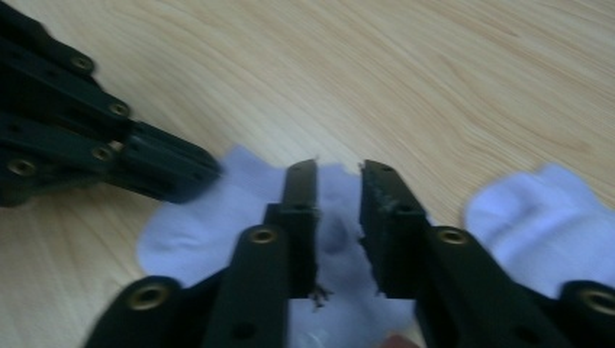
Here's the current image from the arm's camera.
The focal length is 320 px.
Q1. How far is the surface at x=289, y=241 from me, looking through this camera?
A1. about 7.3 centimeters

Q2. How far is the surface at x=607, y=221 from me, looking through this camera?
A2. about 13.5 centimeters

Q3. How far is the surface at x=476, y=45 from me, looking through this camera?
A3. about 21.3 centimeters

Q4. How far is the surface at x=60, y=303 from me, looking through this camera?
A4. about 13.1 centimeters

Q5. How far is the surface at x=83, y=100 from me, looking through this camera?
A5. about 11.4 centimeters

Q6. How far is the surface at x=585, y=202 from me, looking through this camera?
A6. about 14.6 centimeters

